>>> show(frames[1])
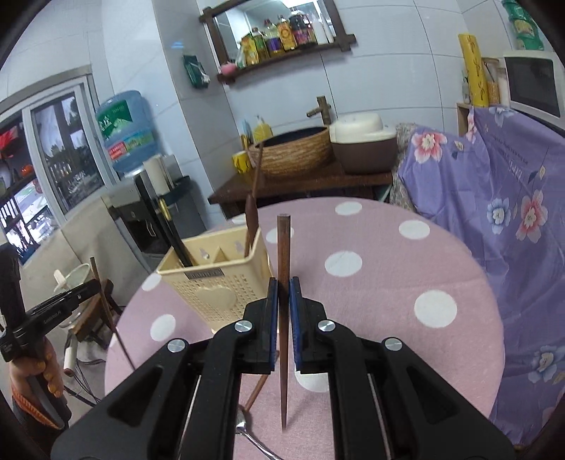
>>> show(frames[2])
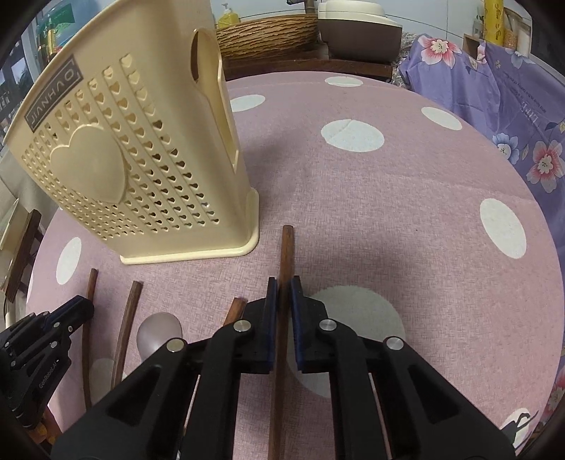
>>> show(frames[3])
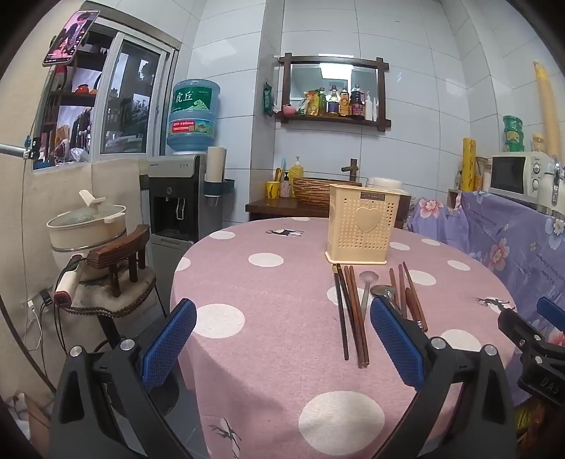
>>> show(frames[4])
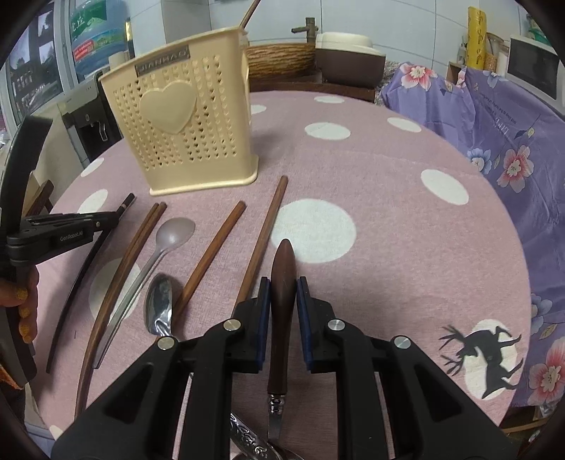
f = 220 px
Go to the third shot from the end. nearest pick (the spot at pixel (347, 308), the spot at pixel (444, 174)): The spot at pixel (347, 308).
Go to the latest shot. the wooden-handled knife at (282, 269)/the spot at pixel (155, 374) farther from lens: The wooden-handled knife at (282, 269).
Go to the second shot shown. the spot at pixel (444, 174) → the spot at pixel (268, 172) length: 17.5 cm.
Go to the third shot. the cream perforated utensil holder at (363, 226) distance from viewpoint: 40.4 cm.
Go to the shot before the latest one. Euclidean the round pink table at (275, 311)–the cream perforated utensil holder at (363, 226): 24.4 cm.
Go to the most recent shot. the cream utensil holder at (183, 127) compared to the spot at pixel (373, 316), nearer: The spot at pixel (373, 316).
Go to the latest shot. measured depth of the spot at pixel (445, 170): 23.2 cm.
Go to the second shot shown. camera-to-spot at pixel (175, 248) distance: 14.3 cm.
